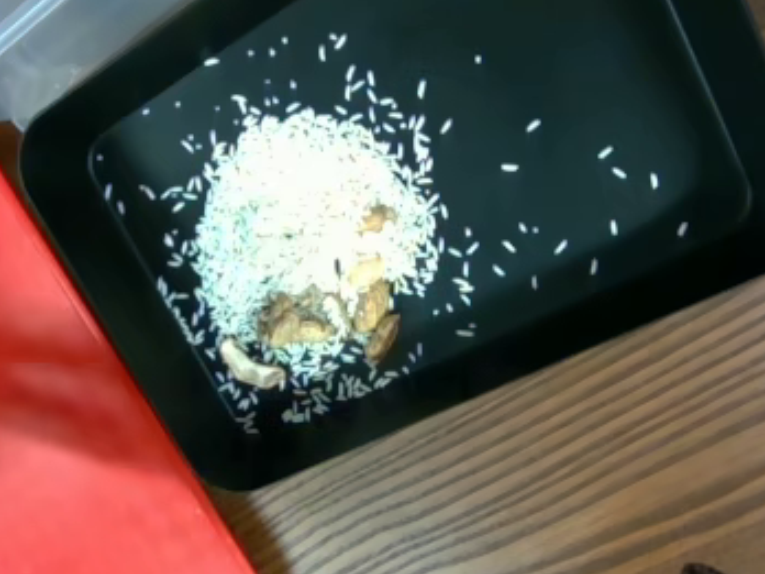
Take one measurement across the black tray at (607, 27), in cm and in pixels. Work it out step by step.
True size ~ 27.8 cm
Opposite edges: (84, 294), (747, 10)
Size in the image = sqrt((747 - 84)**2 + (294 - 10)**2) = 721 px
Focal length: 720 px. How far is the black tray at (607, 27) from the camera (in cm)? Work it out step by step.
Depth = focal length * true size / size in the image = 720 * 27.8 / 721 = 27.8 cm
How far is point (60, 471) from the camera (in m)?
0.389
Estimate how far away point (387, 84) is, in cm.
29.5
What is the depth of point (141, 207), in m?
0.335
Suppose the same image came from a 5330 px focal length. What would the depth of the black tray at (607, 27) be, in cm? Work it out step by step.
Depth = focal length * true size / size in the image = 5330 * 27.8 / 721 = 205.5 cm
